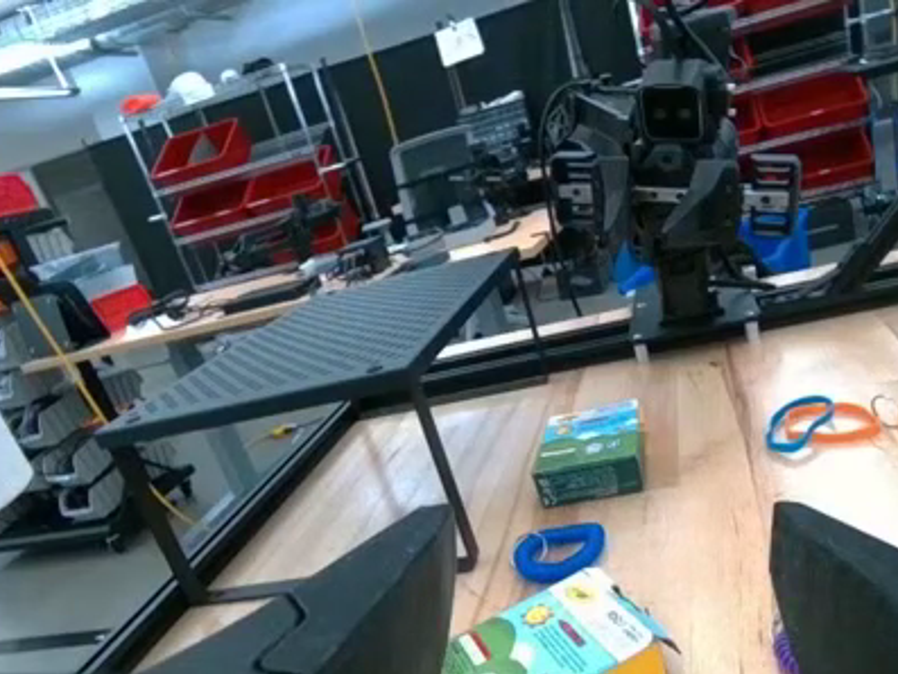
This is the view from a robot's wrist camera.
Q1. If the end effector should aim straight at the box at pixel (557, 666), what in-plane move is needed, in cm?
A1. 0.8 cm to the left, then 15.5 cm down

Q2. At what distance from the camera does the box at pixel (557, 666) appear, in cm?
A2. 31.7 cm

